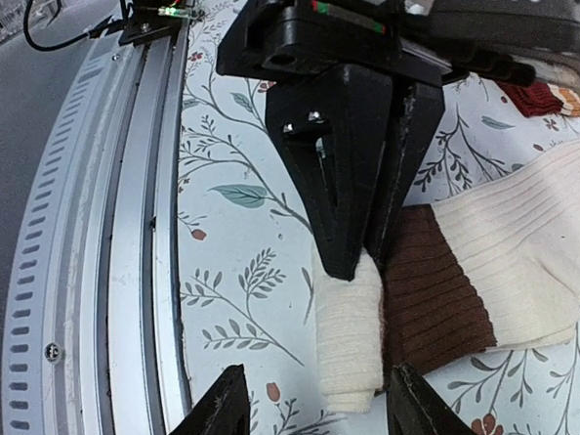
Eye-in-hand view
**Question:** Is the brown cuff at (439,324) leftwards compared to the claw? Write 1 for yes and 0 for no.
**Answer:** 0

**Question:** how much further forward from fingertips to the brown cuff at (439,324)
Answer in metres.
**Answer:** Approximately 0.029 metres.

